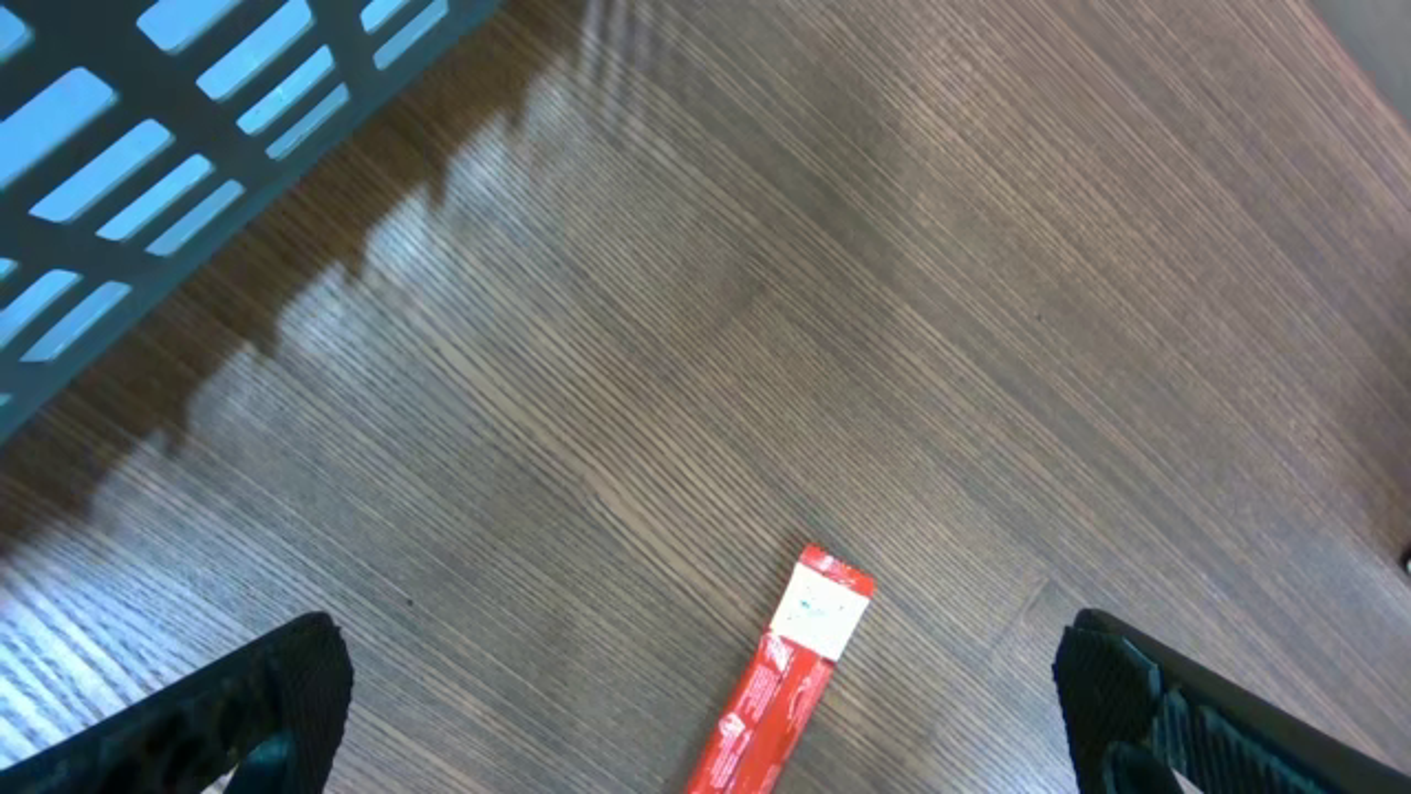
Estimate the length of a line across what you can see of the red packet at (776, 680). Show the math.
True size ≈ 2.8 cm
Edges: (747, 666), (816, 701)
Apparent size = sqrt((816 - 747)^2 + (701 - 666)^2) = 77 px
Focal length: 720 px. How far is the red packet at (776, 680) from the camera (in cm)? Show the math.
Distance from the camera = focal length * true size / apparent size = 720 * 2.8 / 77 = 26.2 cm
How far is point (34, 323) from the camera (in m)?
0.157
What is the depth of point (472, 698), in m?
0.235
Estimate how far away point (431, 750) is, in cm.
23.2
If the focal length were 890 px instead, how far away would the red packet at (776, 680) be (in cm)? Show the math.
Distance from the camera = focal length * true size / apparent size = 890 * 2.8 / 77 = 32.4 cm
